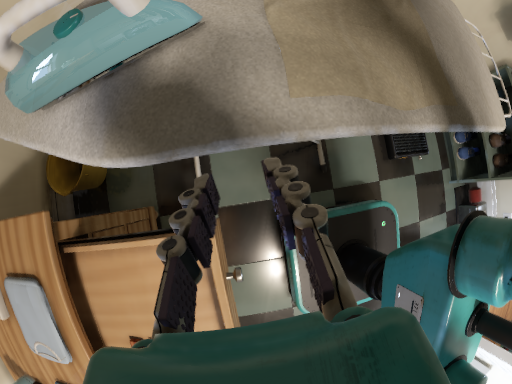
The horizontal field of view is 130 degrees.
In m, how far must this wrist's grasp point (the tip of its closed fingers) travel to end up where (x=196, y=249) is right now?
0.06

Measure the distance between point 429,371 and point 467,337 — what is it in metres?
0.60

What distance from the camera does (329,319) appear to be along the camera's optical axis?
0.192 ft

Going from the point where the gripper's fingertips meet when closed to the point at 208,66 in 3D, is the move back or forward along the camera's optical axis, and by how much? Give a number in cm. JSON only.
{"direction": "forward", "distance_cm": 7.7}

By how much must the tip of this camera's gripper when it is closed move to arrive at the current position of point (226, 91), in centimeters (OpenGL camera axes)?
(-2.2, 10.9, -7.8)

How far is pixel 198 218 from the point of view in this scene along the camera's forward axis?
11.2 cm

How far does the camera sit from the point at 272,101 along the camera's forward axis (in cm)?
23.1

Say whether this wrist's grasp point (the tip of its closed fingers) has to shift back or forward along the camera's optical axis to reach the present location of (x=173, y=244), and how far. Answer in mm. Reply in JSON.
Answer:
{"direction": "back", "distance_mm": 55}

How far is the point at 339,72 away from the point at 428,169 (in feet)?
4.62

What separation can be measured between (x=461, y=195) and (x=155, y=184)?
2053mm

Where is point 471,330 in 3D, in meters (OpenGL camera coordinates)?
(0.474, -0.304, -0.265)

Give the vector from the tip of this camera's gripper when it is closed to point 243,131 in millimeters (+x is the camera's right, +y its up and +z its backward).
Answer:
(-3, 63, -79)

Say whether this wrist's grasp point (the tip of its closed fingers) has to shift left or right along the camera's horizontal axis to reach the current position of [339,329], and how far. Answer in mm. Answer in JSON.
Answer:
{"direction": "right", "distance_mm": 27}

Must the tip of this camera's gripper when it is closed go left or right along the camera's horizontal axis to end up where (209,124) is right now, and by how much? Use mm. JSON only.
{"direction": "left", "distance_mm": 38}

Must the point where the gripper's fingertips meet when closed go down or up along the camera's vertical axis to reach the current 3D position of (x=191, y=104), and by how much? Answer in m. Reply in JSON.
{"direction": "up", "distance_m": 0.094}

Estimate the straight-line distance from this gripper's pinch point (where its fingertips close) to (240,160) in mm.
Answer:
971

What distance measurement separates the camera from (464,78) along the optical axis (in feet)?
0.85

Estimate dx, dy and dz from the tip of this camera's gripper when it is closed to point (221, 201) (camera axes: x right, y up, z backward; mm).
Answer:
(-158, -46, -947)

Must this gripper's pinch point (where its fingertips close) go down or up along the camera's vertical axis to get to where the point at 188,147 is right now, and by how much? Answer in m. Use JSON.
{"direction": "up", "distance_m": 0.046}

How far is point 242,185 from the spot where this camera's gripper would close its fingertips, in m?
0.96
